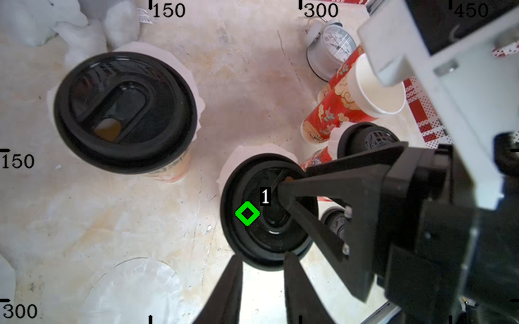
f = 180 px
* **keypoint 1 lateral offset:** left: 1.1 centimeters
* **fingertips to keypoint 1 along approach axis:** 4.3 centimeters
